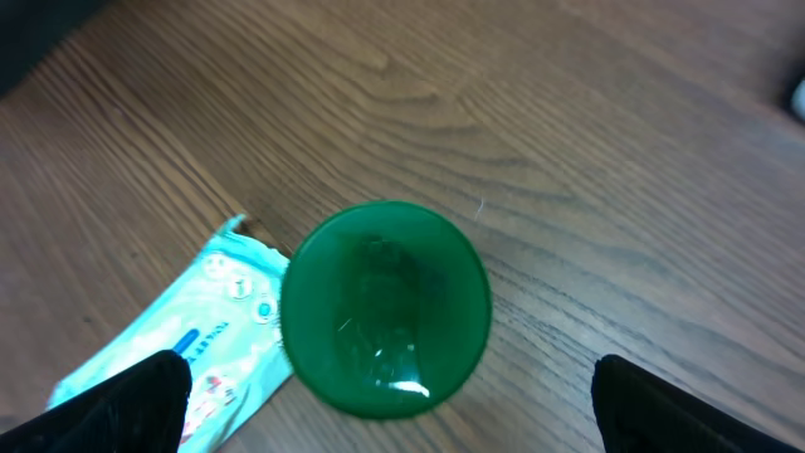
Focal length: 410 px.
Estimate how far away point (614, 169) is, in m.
0.207
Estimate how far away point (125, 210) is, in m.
0.241
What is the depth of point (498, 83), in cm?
22.9
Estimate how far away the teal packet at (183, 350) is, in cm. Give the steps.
Real size ≈ 6.8 cm
Opposite edges: (146, 311), (248, 418)
Size in pixels = √((248 − 146)² + (418 − 311)²) = 148 px
Distance from the camera = focal length × real size / size in pixels = 410 × 6.8 / 148 = 18.8 cm
